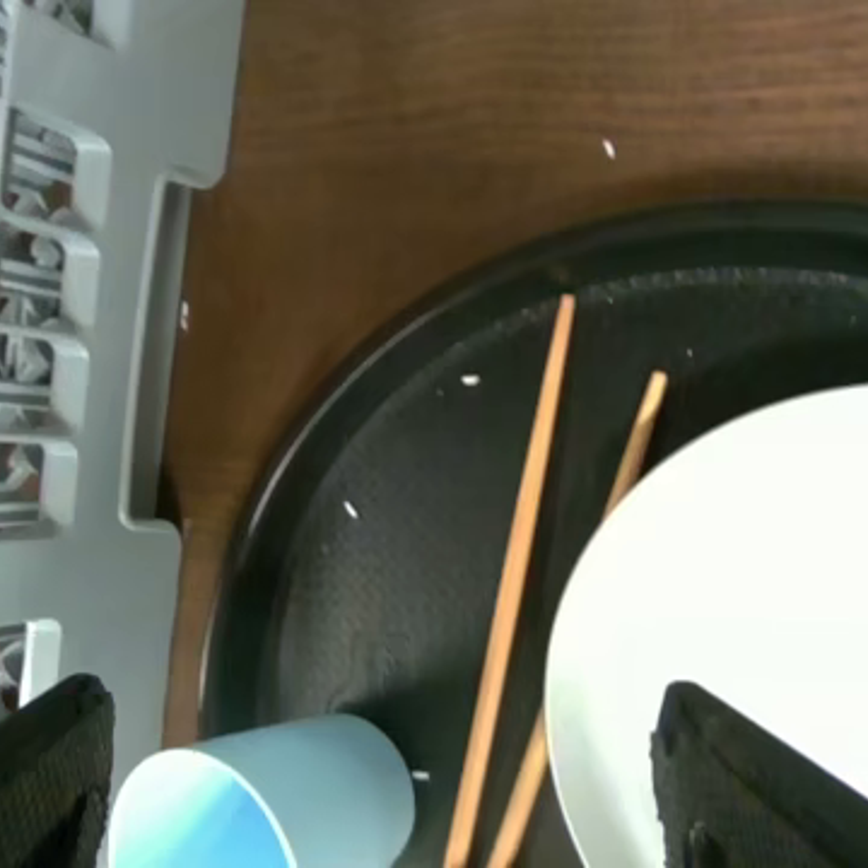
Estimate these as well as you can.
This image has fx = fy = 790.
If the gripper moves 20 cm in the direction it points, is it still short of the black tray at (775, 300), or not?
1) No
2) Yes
1
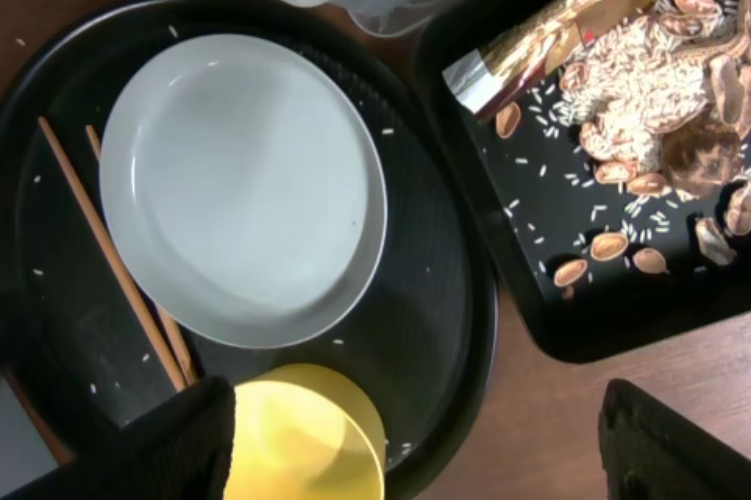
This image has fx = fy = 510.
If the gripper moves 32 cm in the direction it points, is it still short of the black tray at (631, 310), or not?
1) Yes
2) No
2
